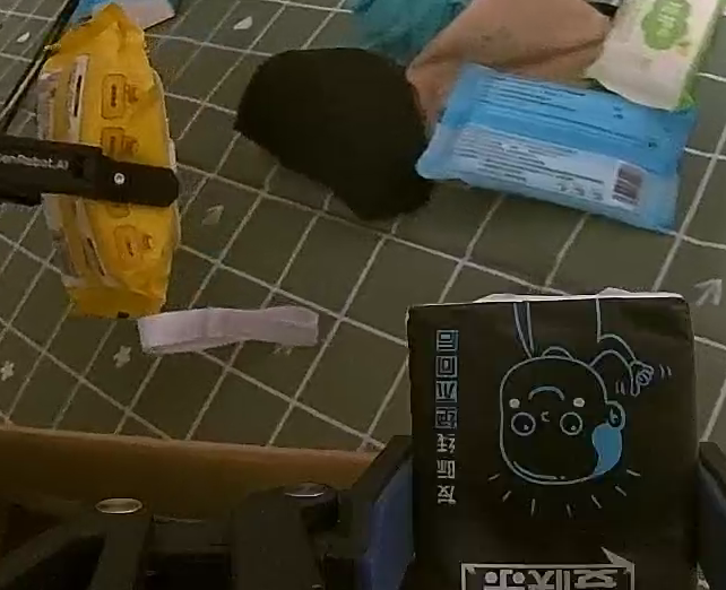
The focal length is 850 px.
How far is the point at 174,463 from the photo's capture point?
0.736ft

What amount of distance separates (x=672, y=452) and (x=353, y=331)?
296mm

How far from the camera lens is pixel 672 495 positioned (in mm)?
117

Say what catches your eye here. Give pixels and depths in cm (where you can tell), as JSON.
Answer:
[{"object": "cardboard box", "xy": [37, 467], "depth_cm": 26.9}, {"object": "white strip", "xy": [227, 329]}, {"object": "small green wipes pack", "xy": [665, 26], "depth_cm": 39.6}, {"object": "blue wipes pack", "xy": [555, 148], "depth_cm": 38.9}, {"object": "black cloth", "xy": [340, 127], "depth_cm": 42.0}, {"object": "black tissue pack", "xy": [555, 433], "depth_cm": 12.3}]

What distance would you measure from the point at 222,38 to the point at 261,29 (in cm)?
3.3

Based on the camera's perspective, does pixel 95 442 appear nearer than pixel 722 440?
Yes

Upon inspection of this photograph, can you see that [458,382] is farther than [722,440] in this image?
No

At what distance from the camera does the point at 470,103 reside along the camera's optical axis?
0.415 meters

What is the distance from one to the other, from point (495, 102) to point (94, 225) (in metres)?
0.201

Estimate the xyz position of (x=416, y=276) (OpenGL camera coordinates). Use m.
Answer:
(0.026, 0.009, -0.410)

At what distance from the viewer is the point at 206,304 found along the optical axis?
45.9 centimetres

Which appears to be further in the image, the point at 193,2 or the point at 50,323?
the point at 193,2

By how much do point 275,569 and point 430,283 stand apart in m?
0.322

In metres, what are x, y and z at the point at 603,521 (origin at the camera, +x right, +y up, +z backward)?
(0.034, -0.034, -0.119)

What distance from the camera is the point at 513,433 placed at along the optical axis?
124mm

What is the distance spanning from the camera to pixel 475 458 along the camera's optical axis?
12.5 cm

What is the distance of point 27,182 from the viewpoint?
0.326 metres

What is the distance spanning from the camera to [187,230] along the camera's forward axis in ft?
1.618
